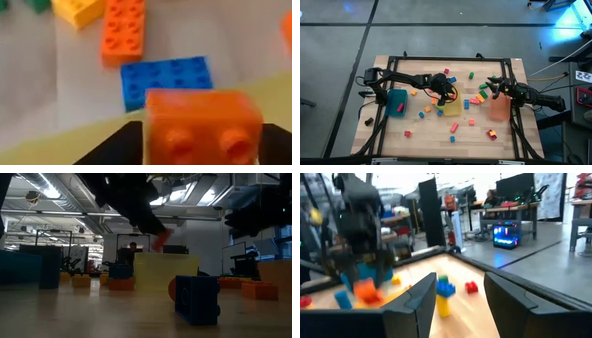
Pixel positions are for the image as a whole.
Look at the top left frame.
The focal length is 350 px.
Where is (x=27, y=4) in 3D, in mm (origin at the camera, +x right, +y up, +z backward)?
(-105, 69, -317)

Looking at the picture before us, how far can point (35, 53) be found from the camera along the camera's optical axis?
288 millimetres

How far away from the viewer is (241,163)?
0.310ft

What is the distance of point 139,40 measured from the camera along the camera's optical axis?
26.8 centimetres

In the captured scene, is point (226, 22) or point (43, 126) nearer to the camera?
point (43, 126)

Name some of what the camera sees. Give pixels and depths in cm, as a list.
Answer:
- orange two-by-four brick (202, 151): 9.4 cm

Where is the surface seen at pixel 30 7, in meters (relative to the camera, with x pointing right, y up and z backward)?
(-0.103, 0.067, -0.316)

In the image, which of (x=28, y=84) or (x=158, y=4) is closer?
(x=28, y=84)

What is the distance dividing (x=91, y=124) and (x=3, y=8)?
185 millimetres

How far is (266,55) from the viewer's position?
0.933 feet

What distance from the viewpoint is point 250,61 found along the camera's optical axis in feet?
0.922

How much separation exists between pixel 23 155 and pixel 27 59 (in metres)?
0.128

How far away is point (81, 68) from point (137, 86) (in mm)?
61

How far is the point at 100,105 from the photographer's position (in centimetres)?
26.2

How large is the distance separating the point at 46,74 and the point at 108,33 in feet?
0.191

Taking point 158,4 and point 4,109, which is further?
point 158,4

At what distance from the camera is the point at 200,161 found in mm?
95

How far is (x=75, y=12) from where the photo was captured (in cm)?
28.7
